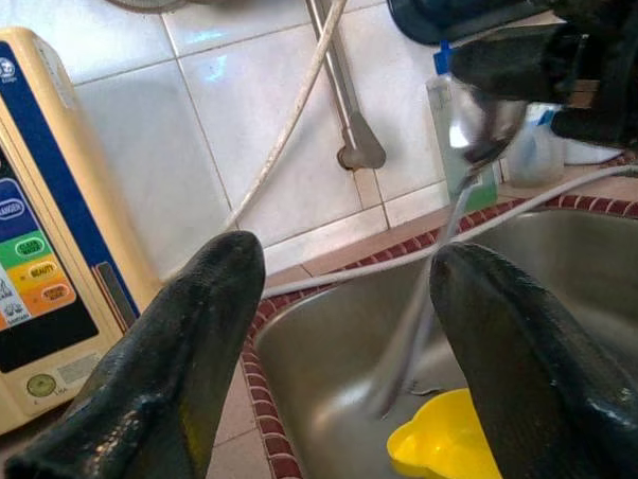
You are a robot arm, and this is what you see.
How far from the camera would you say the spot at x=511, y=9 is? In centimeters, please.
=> Around 51.5 centimeters.
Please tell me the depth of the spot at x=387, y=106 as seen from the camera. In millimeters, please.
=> The depth is 546 millimeters.
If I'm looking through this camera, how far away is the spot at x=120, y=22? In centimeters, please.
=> The spot at x=120, y=22 sits about 44.0 centimeters away.
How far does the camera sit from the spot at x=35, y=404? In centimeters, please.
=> Approximately 30.9 centimeters.
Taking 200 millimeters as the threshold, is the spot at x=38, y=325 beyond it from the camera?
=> yes
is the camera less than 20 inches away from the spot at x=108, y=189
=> yes
